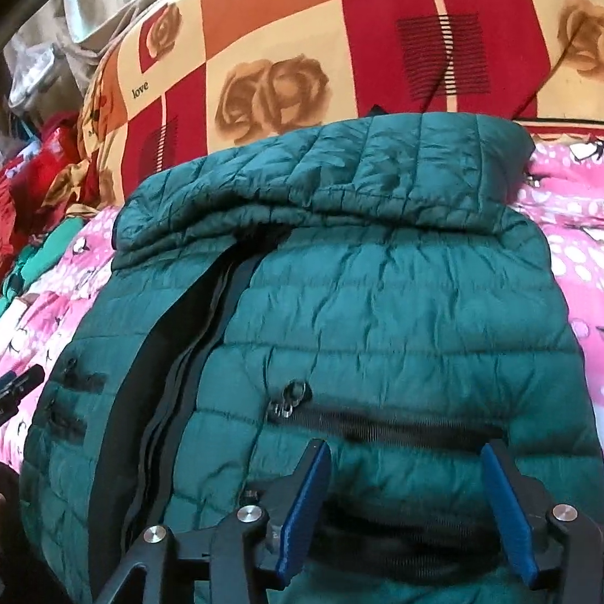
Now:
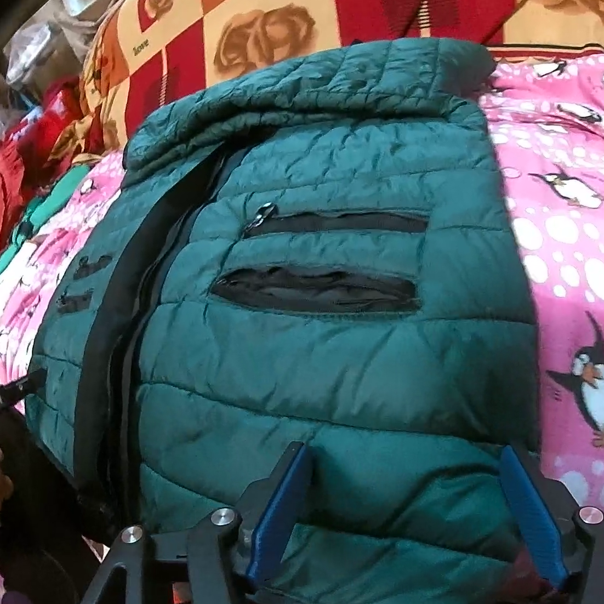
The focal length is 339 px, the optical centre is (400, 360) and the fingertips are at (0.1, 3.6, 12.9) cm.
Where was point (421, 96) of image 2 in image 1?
[471, 209]
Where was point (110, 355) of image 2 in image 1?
[124, 525]
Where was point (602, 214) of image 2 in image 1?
out of view
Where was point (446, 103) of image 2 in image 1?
[499, 219]
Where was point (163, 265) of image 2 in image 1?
[169, 430]
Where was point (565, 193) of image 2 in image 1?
out of view
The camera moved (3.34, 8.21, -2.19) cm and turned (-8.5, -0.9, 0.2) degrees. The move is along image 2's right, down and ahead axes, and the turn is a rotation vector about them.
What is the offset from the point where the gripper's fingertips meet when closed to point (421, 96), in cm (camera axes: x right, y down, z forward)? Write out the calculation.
Same point in image 1: (471, 209)
Lens distortion: large, but it mostly cancels out here
Without the rotation = (471, 209) rotated by (8.5, 0.9, -0.2) degrees = (482, 143)
Disparity in x = 482 - 421 = 61 px
Pixels from centre = 482 - 400 = 82 px
Depth = (focal length · move right - pixels from centre · move ahead) / disparity = (339 · 3.34 - 82 · (-2.19)) / 61 = (1132.26 - (-179.58)) / 61 = 1311.84 / 61 = 21.5 cm
Right of the camera ≈ 1.7 cm
Down from the camera ≈ -21.6 cm
From the fingertips = (right, down, depth) - fingertips = (1.7, -21.6, 21.5) - (0.1, 3.6, 12.9) = (1.6, -25.2, 8.6) cm
Is that point where the fingertips would close? no
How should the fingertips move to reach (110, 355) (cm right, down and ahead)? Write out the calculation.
Same point in image 1: (124, 525)
Lens distortion: too large to triangulate
Depth ≈ 15.7 cm
Right of the camera ≈ -18.4 cm
Down from the camera ≈ -0.4 cm
From the fingertips = (right, down, depth) - fingertips = (-18.4, -0.4, 15.7) - (0.1, 3.6, 12.9) = (-18.5, -4.0, 2.8) cm
Is that point where the fingertips would close? no
